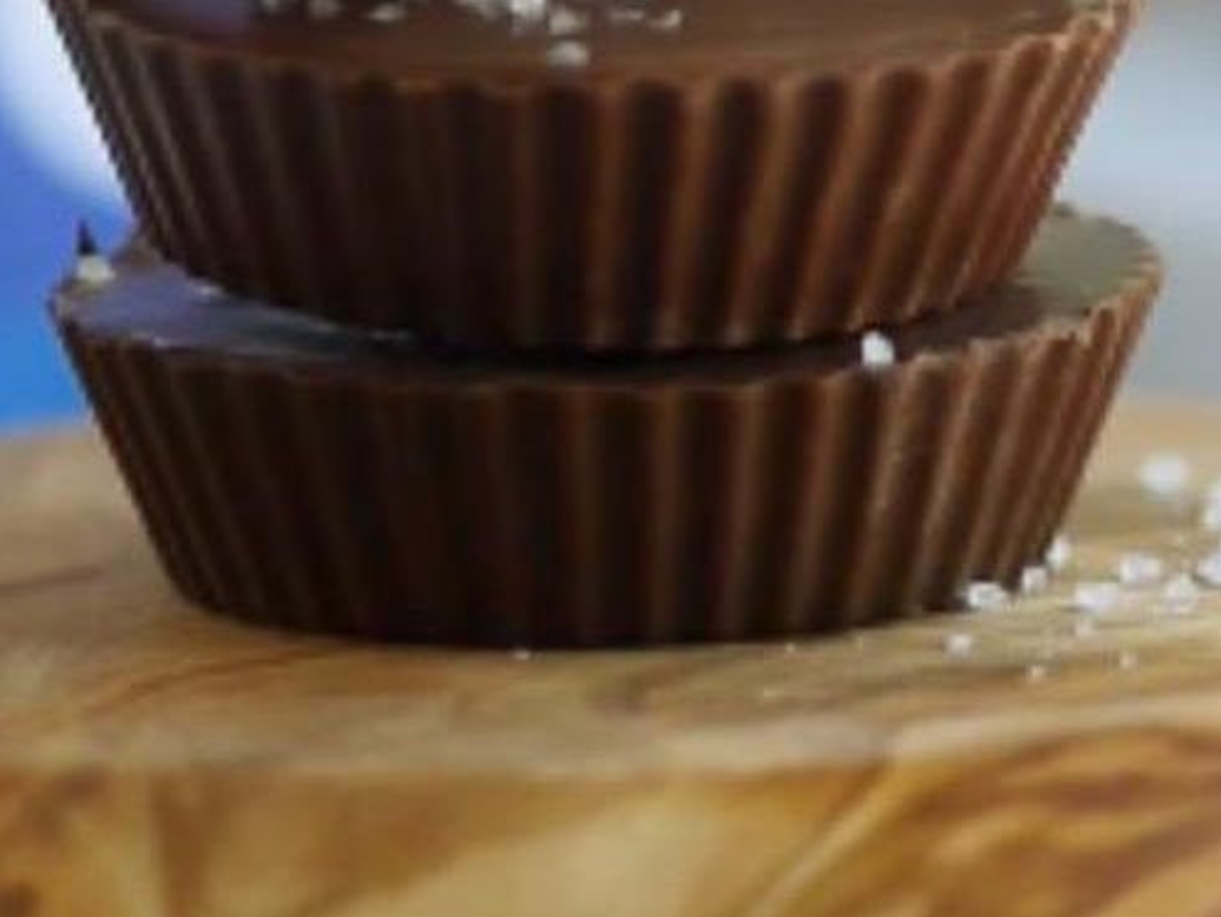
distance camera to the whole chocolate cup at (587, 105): 21.2in
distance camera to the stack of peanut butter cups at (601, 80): 21.2in
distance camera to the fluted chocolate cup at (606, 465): 21.5in
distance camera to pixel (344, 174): 21.5in
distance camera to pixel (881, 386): 21.5in
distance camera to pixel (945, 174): 21.6in
